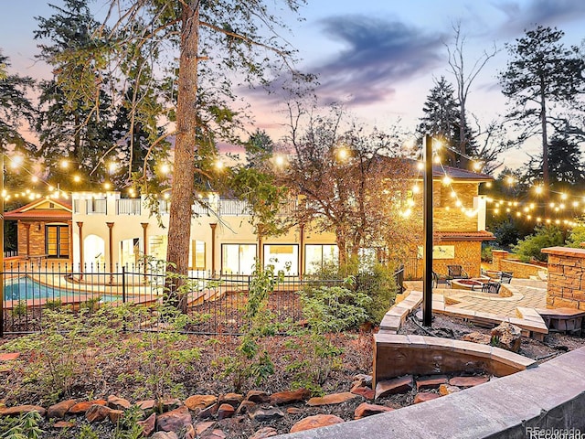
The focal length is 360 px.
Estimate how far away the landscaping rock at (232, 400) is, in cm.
352.1
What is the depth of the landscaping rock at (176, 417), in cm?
309.2
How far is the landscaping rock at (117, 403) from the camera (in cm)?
353.7
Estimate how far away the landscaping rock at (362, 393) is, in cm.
345.9
